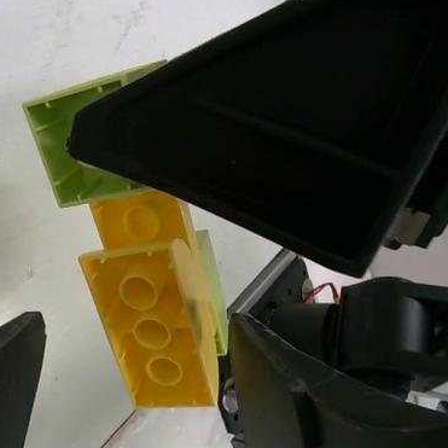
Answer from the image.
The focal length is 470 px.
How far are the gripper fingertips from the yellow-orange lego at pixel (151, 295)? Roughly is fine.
1 cm
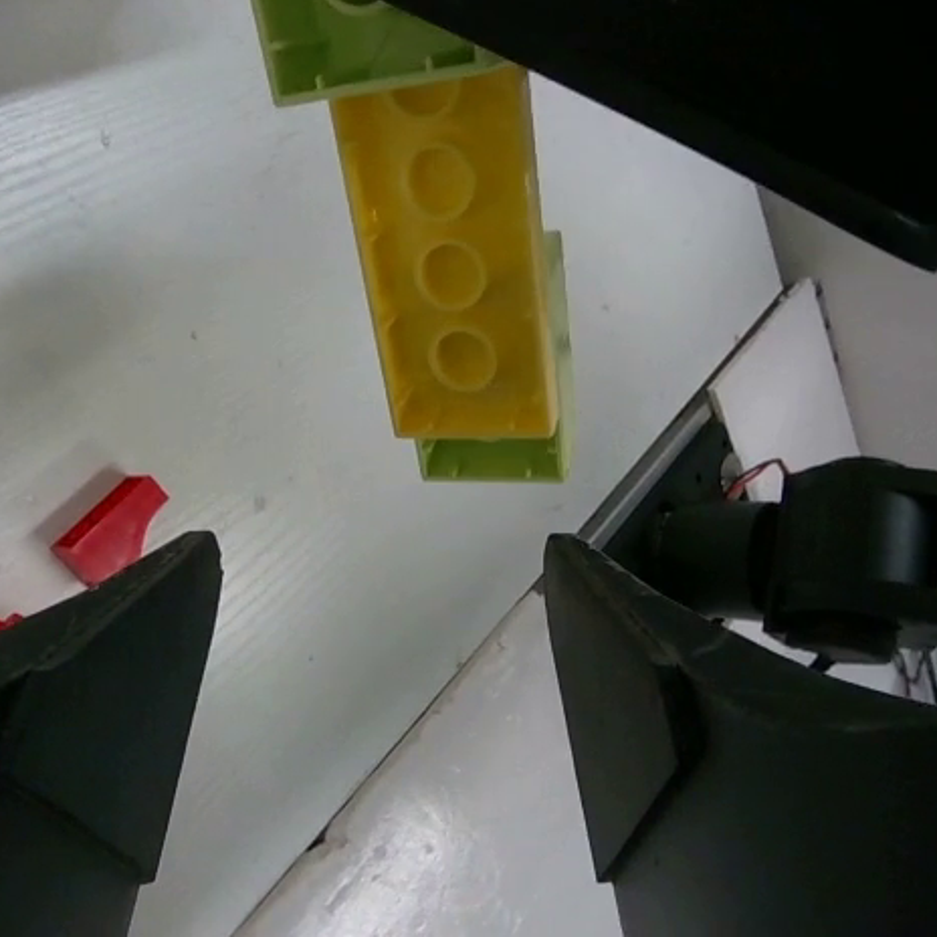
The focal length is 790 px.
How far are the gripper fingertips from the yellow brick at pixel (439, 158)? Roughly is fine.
7 cm
